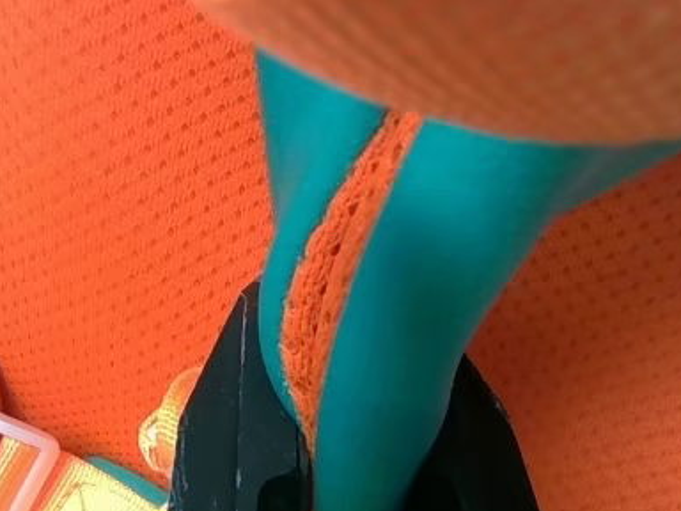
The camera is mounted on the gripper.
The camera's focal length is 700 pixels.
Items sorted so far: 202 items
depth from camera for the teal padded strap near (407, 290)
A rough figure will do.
Roughly 70 mm.

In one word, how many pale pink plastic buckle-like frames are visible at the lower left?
One

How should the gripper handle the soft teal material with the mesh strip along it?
It should grip the material gently but firmly, so that the fabric is neither torn nor allowed to slip.

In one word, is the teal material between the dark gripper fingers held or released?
Held

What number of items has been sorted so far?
202 items

